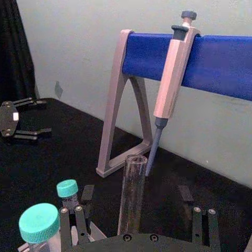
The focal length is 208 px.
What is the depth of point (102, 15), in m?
0.524
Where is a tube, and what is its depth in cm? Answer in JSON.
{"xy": [133, 195], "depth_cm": 15.7}
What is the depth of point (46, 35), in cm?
75.4
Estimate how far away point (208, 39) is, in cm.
25.7
